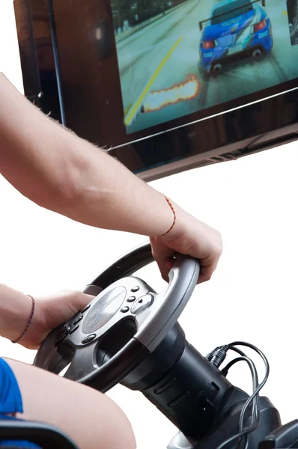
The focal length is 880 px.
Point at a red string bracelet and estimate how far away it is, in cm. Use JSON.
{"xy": [29, 321], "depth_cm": 119.7}
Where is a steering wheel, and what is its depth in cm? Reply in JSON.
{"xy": [119, 322], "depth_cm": 106.7}
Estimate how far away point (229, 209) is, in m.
1.524
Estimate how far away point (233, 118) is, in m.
1.342
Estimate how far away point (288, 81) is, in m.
1.290
